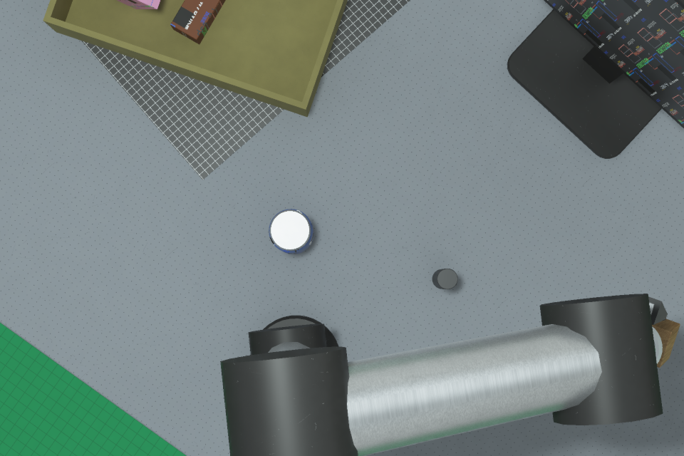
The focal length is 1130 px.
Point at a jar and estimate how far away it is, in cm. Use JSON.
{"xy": [291, 231], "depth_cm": 158.9}
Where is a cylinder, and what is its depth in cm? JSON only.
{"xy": [444, 278], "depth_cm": 159.8}
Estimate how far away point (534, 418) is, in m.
1.675
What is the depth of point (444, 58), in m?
1.701
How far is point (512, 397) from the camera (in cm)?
96.7
